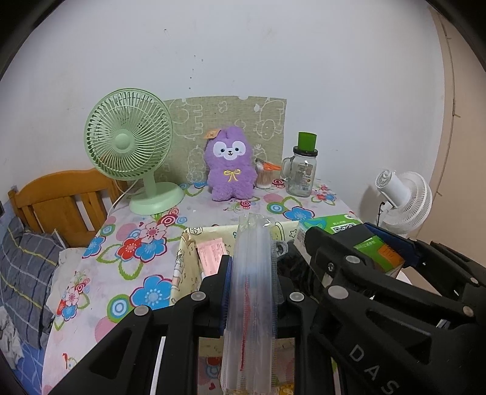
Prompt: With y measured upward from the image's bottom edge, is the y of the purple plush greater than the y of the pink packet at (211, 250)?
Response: Yes

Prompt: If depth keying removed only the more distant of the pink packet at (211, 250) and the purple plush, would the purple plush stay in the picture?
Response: No

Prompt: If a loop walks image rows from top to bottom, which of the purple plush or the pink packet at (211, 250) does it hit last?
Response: The pink packet

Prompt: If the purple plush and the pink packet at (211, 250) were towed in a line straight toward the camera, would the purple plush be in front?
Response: No

